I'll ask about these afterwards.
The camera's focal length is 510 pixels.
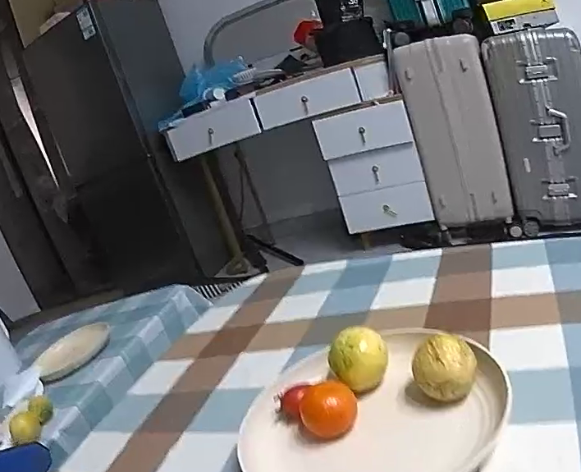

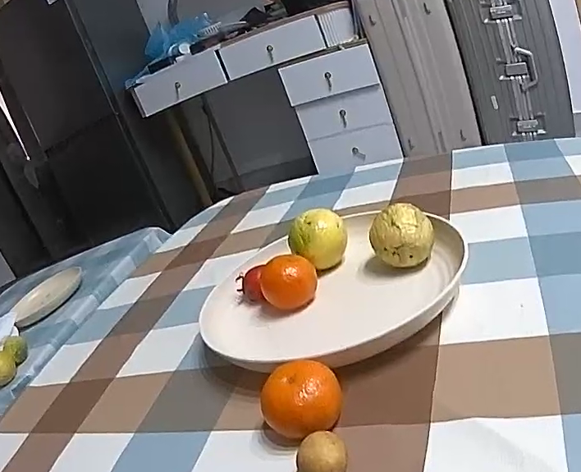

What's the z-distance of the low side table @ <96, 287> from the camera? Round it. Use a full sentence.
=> From the lens, the low side table @ <96, 287> is about 0.9 meters away.
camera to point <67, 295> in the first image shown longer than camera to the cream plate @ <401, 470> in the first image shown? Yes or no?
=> yes
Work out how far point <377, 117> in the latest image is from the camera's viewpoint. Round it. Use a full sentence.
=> Looking through the camera, point <377, 117> in the latest image is about 1.8 meters away.
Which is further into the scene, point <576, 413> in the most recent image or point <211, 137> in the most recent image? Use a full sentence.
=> Looking at point <576, 413> in the most recent image and point <211, 137> in the most recent image, the one further back is point <211, 137> in the most recent image.
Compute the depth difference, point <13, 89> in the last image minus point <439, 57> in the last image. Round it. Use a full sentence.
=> Seen from the camera, point <13, 89> in the last image lies further off than point <439, 57> in the last image by about 0.6 meters.
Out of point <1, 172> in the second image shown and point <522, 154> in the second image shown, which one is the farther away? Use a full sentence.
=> Comparing how far point <1, 172> in the second image shown and point <522, 154> in the second image shown are from the camera, the farther is point <1, 172> in the second image shown.
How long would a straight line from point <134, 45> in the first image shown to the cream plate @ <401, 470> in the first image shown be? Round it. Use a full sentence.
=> The distance separating point <134, 45> in the first image shown and the cream plate @ <401, 470> in the first image shown is roughly 2.2 meters.
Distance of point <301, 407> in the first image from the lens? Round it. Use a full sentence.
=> From the look of it, point <301, 407> in the first image is 0.3 meters from the camera.
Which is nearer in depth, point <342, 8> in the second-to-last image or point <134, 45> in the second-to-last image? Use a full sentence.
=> Between point <342, 8> in the second-to-last image and point <134, 45> in the second-to-last image, the one that comes first in depth is point <342, 8> in the second-to-last image.
